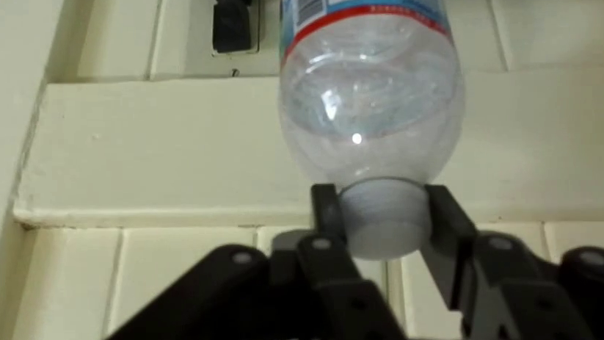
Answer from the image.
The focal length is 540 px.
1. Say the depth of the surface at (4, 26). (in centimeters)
38.7cm
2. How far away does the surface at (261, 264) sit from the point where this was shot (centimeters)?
11.8cm
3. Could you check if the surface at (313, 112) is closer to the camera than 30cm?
yes
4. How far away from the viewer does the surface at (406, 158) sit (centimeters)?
16.6cm
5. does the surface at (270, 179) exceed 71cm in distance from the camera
no
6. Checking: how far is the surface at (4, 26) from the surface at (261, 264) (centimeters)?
36.5cm
